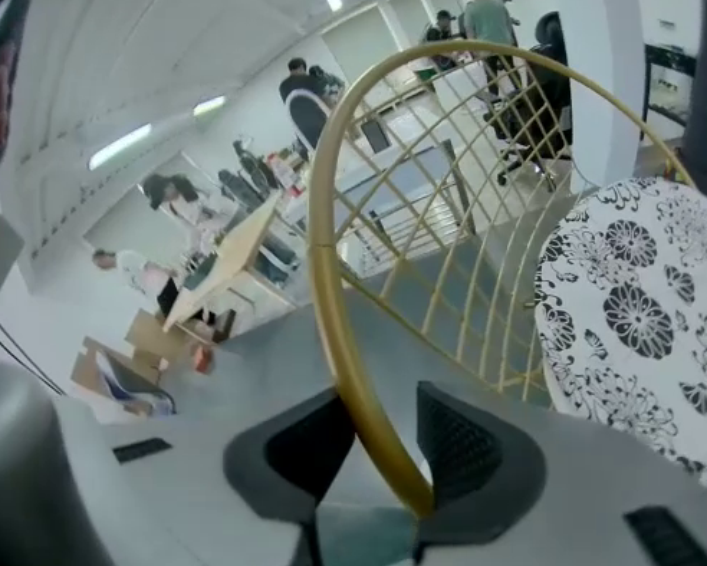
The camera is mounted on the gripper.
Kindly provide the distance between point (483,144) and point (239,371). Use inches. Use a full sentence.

Measured in 3D, the distance from point (483,144) to point (239,371) is 113.9in.

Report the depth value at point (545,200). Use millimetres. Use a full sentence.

The distance between the lens and point (545,200) is 997mm.

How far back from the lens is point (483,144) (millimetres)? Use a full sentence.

The camera sees point (483,144) at a depth of 1700mm.

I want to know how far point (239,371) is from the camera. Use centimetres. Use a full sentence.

From the viewpoint of this photo, point (239,371) is 137.8cm away.

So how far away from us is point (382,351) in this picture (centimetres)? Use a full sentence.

Point (382,351) has a depth from the camera of 82.4cm.

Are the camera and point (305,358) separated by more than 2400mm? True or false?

False

